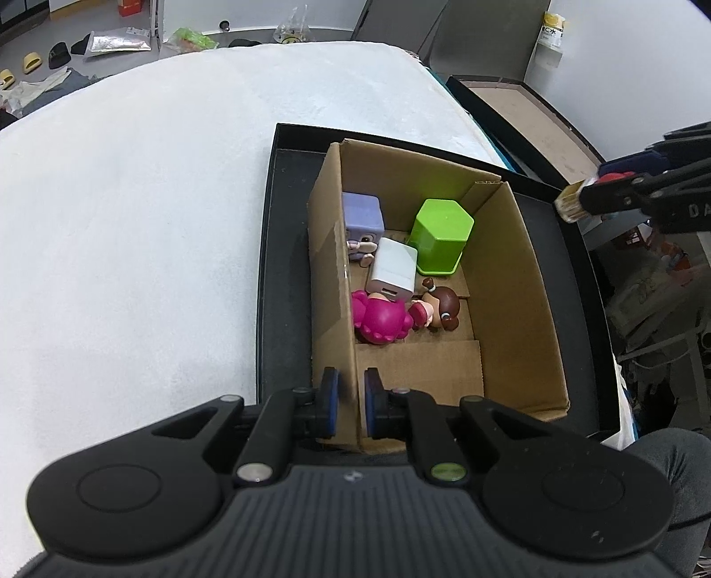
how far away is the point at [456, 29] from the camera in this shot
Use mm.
528 millimetres
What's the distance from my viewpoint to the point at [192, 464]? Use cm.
5.7 centimetres
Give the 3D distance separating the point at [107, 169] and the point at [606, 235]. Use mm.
799 millimetres
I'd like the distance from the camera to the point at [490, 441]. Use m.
0.067 metres
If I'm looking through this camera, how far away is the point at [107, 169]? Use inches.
10.0 inches
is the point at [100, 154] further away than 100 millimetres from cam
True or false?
True
